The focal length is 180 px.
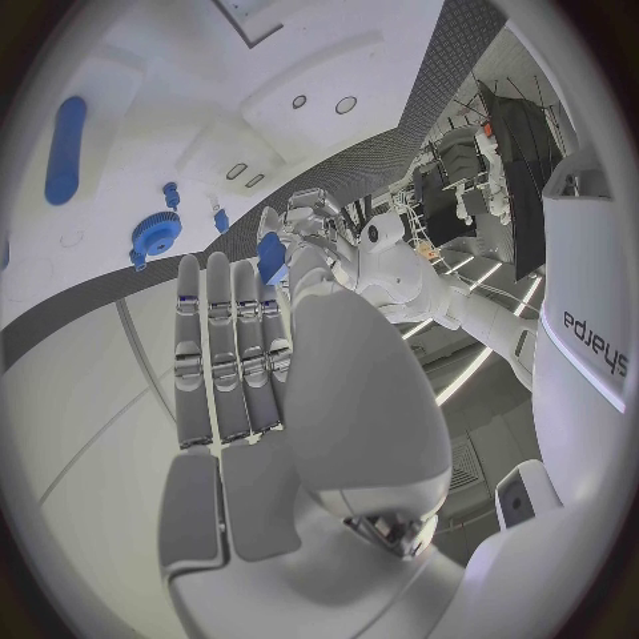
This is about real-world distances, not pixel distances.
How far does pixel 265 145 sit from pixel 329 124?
6.8 centimetres

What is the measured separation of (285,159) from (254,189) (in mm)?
61

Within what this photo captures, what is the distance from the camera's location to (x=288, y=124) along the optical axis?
0.124 metres

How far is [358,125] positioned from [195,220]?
232 mm

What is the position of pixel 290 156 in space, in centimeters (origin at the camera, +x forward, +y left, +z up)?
(17.7, 2.6, 15.4)

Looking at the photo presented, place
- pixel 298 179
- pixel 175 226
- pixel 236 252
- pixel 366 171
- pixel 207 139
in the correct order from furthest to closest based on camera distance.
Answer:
pixel 236 252, pixel 366 171, pixel 298 179, pixel 175 226, pixel 207 139

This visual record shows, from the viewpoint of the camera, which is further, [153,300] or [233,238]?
[153,300]

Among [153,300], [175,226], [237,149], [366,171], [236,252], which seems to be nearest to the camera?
[237,149]

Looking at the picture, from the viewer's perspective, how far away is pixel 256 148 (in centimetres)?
13.9

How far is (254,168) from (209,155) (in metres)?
0.062

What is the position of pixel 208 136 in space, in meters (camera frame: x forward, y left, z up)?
(0.098, 0.082, 0.115)

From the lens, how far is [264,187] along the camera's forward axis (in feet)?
0.730

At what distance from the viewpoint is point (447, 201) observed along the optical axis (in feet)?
6.684

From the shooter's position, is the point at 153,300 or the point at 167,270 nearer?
the point at 167,270

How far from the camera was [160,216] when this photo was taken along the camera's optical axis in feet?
0.459

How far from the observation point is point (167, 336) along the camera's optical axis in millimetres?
938

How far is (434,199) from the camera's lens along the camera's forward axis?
6.848 ft

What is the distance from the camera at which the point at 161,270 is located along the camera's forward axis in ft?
0.910

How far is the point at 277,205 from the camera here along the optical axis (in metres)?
0.326

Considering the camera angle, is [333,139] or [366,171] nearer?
[333,139]

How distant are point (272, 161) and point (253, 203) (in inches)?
4.03

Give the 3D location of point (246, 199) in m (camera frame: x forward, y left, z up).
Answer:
(0.237, 0.100, 0.146)

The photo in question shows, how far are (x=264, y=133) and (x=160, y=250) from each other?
6.52 inches
